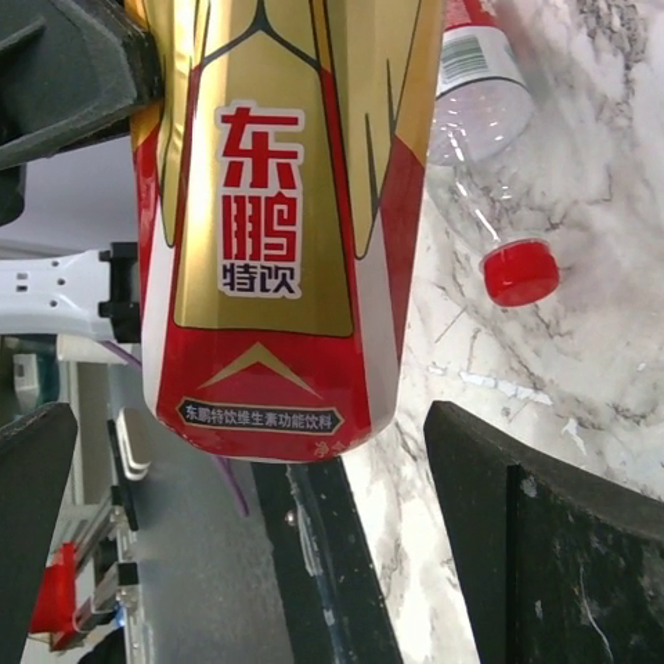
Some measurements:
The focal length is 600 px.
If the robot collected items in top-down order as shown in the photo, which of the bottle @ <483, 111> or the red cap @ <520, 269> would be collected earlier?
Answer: the bottle
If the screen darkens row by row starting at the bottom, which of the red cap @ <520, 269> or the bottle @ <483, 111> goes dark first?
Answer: the red cap
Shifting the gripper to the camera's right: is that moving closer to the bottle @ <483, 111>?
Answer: yes
